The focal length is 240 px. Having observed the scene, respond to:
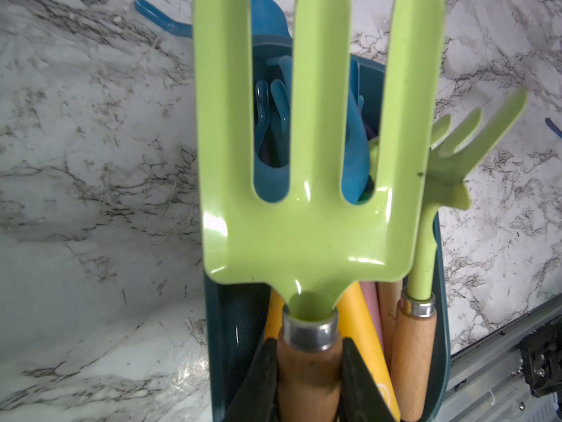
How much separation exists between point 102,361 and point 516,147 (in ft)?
1.689

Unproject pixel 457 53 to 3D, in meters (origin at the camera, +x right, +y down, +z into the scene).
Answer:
(0.230, -0.192, 0.287)

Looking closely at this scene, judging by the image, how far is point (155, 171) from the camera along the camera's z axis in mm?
172

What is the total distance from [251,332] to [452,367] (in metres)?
0.236

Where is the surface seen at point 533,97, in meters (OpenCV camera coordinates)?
(0.408, -0.173, 0.342)

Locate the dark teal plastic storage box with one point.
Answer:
[230,336]

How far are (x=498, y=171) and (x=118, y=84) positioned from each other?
42.8 centimetres

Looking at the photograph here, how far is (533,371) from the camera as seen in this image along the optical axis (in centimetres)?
27.1

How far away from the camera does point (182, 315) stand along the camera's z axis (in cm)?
16.9

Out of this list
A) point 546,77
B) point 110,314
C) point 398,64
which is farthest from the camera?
point 546,77

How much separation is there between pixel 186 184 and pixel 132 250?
5.3 cm

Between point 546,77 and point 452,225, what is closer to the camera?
point 452,225

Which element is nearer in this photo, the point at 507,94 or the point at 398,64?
the point at 398,64

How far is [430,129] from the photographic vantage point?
0.063 meters

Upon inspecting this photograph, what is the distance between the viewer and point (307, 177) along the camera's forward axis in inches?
2.51

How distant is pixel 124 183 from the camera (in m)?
0.166

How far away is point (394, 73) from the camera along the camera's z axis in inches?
2.41

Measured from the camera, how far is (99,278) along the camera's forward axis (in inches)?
6.19
